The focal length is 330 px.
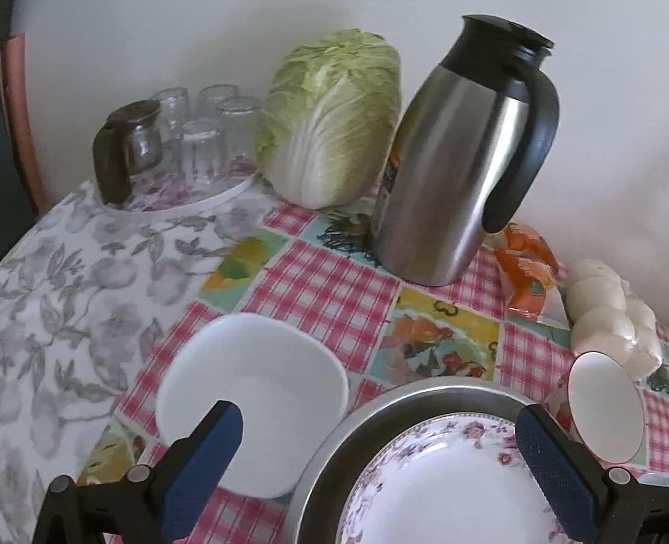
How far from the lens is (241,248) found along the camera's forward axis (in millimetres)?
337

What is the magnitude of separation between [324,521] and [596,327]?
1.051ft

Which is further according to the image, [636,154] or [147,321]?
[636,154]

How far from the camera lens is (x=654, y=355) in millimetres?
233

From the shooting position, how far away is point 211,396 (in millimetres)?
216

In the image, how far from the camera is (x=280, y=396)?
23.2 cm

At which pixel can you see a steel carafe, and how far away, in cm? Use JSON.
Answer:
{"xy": [457, 155], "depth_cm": 25.0}

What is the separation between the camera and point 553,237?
17.03 inches

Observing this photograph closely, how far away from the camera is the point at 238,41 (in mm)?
420

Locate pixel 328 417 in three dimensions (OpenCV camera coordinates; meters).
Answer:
(-0.005, 0.087, 0.185)

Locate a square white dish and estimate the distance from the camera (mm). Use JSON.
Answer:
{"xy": [264, 380], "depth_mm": 237}

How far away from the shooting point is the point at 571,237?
41.9 cm

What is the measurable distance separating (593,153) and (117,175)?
2.046 ft

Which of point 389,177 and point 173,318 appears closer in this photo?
point 173,318

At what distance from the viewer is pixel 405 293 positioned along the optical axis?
0.330 metres

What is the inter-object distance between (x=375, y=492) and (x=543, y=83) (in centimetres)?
28.6

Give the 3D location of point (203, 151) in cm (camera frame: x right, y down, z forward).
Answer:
(-15.6, -14.3, 34.9)

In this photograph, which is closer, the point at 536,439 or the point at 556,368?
the point at 536,439

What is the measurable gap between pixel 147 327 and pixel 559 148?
532mm
